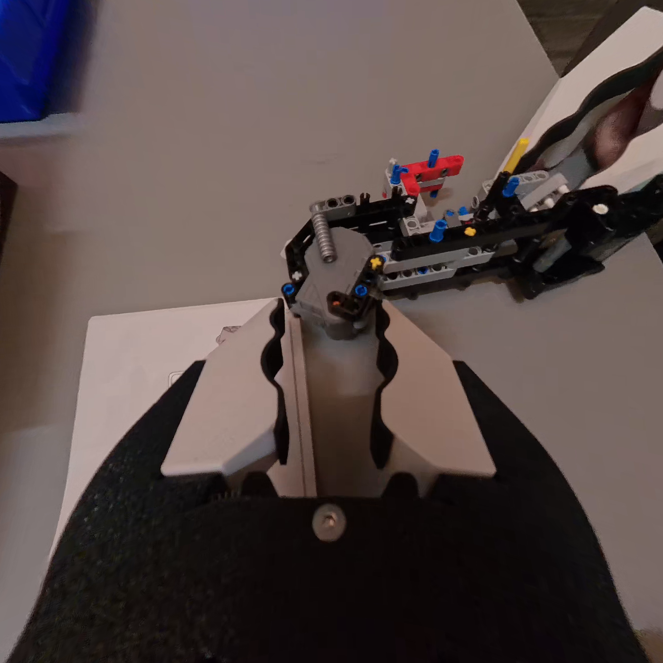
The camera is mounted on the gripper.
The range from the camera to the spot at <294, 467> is 5.8 in.
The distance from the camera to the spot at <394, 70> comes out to 9.5 in.
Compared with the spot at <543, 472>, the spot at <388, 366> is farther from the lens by 1.6 in.
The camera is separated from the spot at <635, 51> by 5.6 in.
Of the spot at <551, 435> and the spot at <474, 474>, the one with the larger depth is the spot at <551, 435>.
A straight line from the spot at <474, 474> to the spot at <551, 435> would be 5.2 in long.
